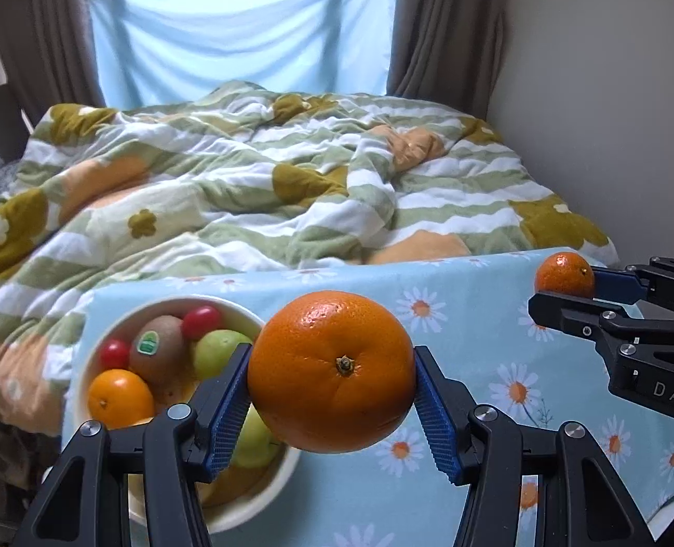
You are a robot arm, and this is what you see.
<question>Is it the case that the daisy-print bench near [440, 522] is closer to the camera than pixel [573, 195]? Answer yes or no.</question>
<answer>yes</answer>
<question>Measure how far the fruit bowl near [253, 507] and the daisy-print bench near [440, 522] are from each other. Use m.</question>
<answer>0.143m</answer>
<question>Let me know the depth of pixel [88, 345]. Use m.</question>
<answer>0.249m</answer>
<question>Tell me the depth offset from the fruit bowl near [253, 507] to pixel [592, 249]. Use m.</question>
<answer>0.336m</answer>
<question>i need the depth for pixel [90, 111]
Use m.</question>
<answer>0.644m</answer>
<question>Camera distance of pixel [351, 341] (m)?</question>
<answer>0.092m</answer>
